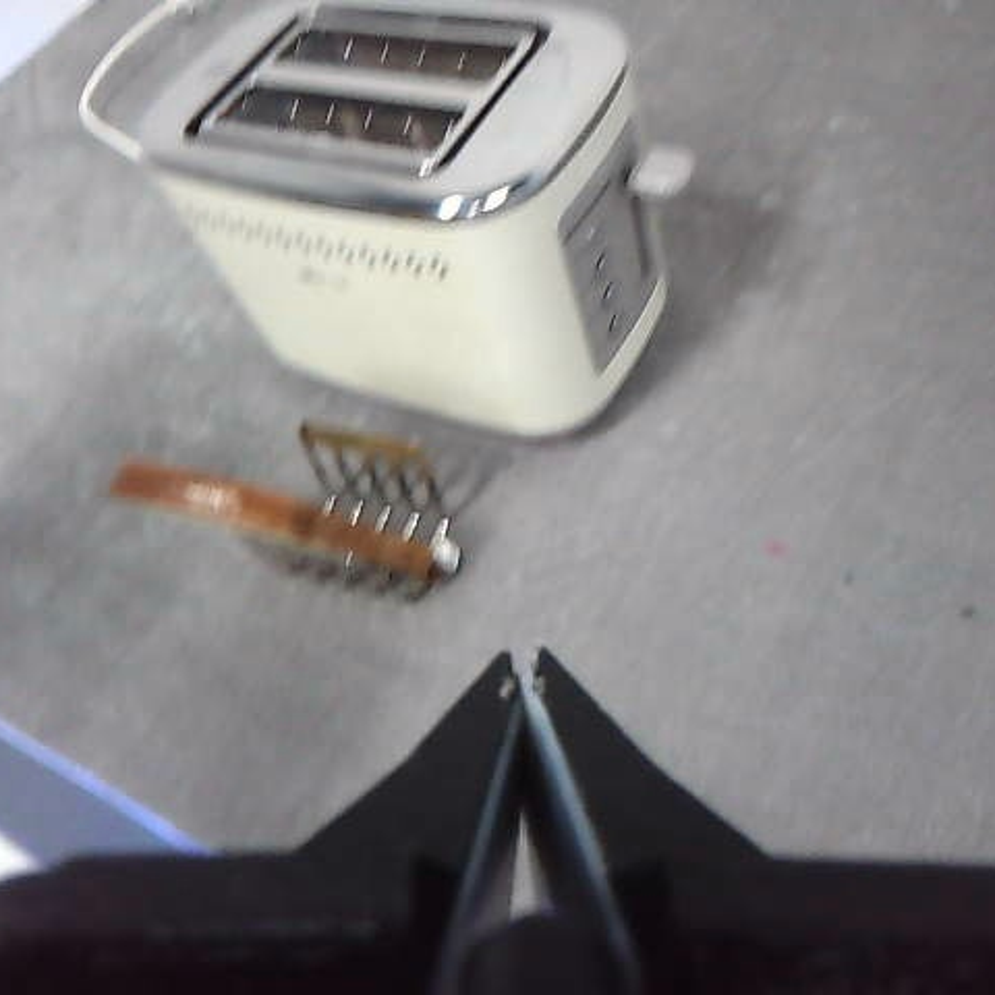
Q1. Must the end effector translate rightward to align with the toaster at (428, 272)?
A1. nope

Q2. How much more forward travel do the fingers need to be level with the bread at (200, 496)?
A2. 26.1 cm

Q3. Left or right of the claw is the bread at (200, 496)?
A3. left

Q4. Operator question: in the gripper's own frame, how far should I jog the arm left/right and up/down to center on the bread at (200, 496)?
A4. left by 13.6 cm, then down by 7.0 cm

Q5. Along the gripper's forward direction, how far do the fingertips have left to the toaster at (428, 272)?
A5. 33.2 cm

